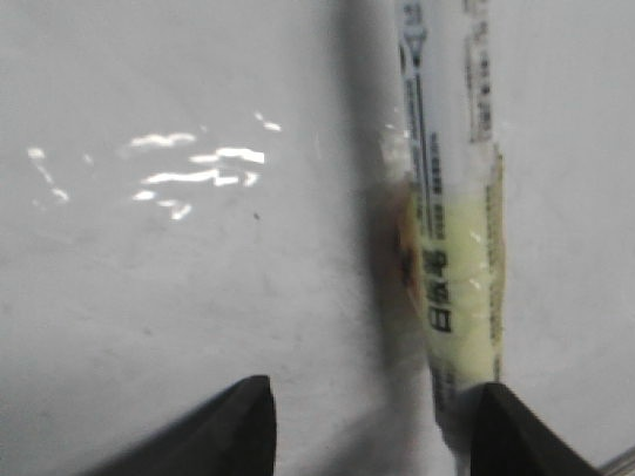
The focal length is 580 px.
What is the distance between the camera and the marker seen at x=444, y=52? 3.6 in
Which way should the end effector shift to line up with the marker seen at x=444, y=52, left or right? right
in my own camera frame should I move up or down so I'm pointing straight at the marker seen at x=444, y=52 up
